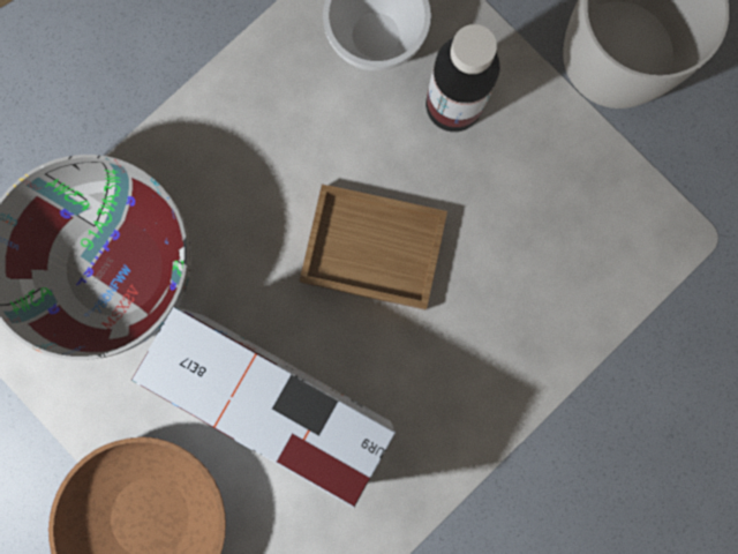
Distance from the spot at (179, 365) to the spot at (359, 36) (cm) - 32 cm
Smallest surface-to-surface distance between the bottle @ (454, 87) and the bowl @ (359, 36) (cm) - 2 cm
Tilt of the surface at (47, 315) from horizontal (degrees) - 56°
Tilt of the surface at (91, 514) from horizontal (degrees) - 32°
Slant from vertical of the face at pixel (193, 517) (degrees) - 66°
